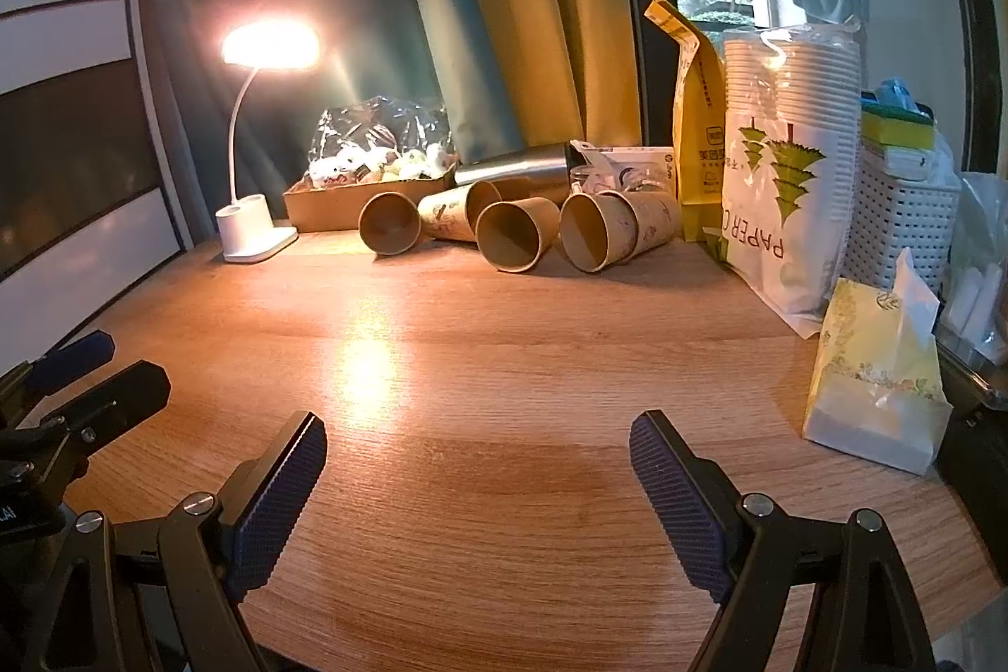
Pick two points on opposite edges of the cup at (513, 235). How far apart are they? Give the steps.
Actual size ≈ 7.9 cm
Edges: (476, 235), (557, 235)
Apparent size = 557 - 476 = 81 px
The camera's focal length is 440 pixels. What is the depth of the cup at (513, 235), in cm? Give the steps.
Distance = focal length · actual size / apparent size = 440 · 7.9 / 81 = 42.9 cm
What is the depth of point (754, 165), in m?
0.290
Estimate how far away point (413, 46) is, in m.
0.589
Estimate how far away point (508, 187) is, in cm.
55.0
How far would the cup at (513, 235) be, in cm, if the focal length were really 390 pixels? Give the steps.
Distance = focal length · actual size / apparent size = 390 · 7.9 / 81 = 38.0 cm
